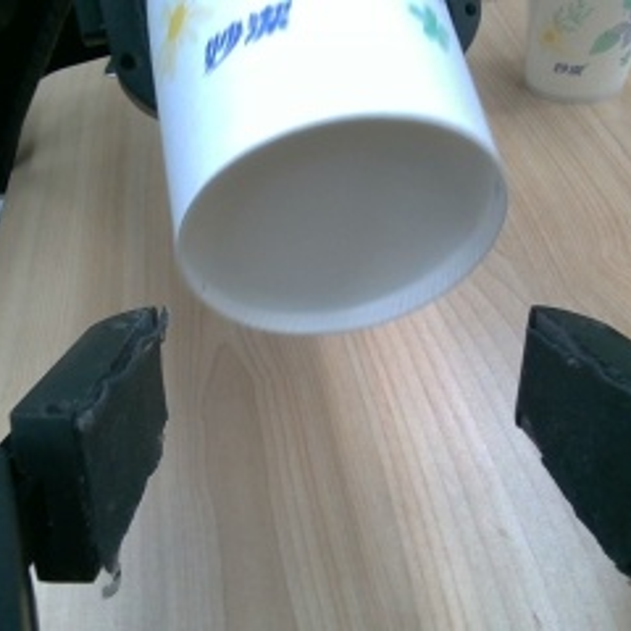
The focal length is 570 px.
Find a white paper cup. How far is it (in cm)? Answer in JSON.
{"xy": [337, 185], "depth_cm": 8.6}
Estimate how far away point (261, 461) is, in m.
0.21
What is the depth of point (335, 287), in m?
0.11
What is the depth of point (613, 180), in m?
0.27
